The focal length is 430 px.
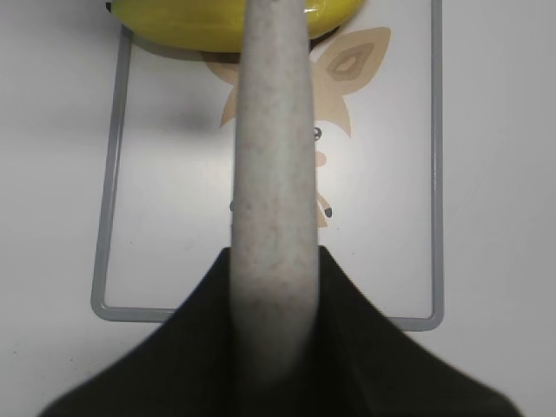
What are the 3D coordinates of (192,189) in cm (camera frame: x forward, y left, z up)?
(27.8, 5.7, 0.2)

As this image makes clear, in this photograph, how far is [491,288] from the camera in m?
0.289

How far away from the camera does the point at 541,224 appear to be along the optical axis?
0.978 feet

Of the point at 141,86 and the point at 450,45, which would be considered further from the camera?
the point at 450,45

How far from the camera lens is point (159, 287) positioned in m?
0.267

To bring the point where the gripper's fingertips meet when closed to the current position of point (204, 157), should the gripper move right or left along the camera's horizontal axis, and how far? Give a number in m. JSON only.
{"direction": "left", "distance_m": 0.048}

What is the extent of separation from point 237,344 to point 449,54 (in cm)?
28.9

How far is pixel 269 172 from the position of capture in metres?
0.089

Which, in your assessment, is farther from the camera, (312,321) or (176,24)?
(176,24)

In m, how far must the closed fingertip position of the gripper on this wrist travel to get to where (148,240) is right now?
0.170

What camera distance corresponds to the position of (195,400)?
0.057 meters

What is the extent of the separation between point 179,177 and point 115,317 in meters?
0.094

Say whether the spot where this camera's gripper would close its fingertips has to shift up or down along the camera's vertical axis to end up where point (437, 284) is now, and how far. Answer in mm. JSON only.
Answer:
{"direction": "down", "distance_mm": 36}

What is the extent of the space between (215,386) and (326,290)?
31mm

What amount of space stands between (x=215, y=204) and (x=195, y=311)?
0.637 ft

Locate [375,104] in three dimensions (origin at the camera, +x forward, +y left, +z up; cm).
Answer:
(29.9, -6.7, 6.1)

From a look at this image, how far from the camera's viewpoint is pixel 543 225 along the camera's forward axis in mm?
298

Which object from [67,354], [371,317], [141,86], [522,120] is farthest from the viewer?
[522,120]

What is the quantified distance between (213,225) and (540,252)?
0.224 metres

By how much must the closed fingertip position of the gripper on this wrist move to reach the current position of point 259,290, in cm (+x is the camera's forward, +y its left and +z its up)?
(-3.5, 0.3, 0.6)

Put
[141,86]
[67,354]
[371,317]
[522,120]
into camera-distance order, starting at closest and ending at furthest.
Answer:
[371,317] → [67,354] → [141,86] → [522,120]

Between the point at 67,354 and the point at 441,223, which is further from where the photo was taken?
the point at 441,223

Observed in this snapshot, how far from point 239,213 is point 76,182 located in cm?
22.3

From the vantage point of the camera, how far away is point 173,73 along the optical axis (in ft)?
0.946

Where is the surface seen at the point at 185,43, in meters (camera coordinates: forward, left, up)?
(0.273, 0.060, 0.095)

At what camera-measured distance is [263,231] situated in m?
0.087

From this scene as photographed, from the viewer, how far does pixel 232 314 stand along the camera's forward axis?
9.0 cm
